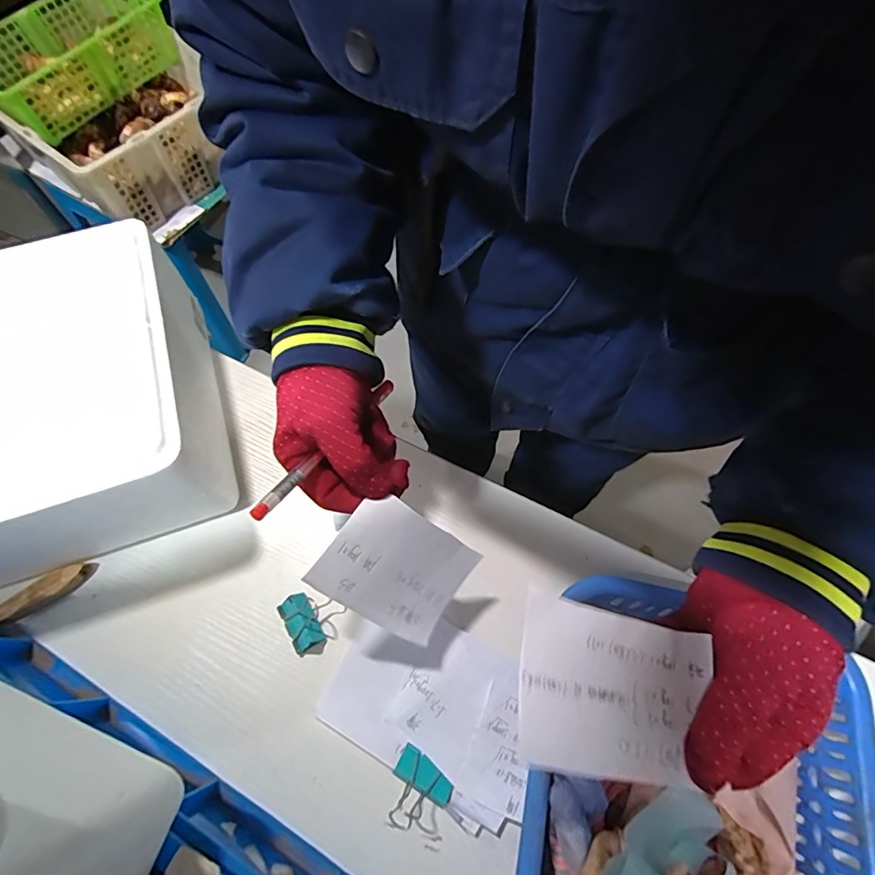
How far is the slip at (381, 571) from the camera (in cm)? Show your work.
Edge pixels: (338, 532), (449, 601)
Actual span ≈ 8.7 cm
Span in pixels = √((449 - 338)² + (601 - 532)²) = 131 px
Focal length ≈ 490 px
Distance = focal length × actual span / span in pixels = 490 × 8.7 / 131 = 32.5 cm
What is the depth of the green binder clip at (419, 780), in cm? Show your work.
Edge pixels: (399, 756), (450, 800)
Actual span ≈ 4.7 cm
Span in pixels = √((450 - 399)² + (800 - 756)²) = 67 px
Distance = focal length × actual span / span in pixels = 490 × 4.7 / 67 = 34.4 cm
